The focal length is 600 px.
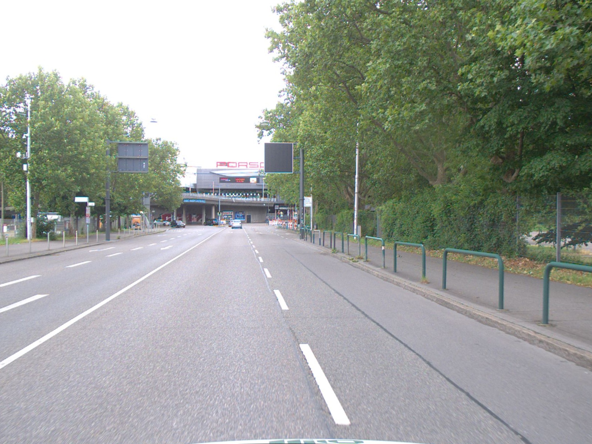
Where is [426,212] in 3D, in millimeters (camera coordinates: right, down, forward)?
(6267, -436, 28861)

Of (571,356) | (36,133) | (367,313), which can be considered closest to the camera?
(571,356)

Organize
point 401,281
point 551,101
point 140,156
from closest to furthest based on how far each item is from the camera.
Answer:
1. point 401,281
2. point 551,101
3. point 140,156

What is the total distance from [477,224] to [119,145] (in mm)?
33664

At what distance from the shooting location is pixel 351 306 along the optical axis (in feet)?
36.2

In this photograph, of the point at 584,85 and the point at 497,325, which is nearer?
the point at 497,325

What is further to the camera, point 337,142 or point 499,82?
point 337,142

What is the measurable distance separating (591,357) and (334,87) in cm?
2657

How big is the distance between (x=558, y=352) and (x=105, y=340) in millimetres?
5708

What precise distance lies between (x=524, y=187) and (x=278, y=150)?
1277 inches

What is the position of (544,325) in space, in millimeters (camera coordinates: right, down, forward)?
(3559, 1414, 8646)

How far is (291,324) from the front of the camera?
8943 millimetres

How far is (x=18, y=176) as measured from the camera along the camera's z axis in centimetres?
4092

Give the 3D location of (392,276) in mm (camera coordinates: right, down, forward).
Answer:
(2628, 1439, 16446)

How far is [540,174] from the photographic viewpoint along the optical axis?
15.7m

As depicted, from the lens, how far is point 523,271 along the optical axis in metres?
16.8

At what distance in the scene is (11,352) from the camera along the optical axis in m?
7.04

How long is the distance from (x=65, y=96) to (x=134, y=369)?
41.2 m

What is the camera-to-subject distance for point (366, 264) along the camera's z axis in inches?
815

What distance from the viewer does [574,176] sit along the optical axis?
1842 centimetres

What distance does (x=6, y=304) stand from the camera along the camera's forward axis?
11369 mm

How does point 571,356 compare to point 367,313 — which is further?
point 367,313

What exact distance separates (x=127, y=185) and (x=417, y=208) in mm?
47389
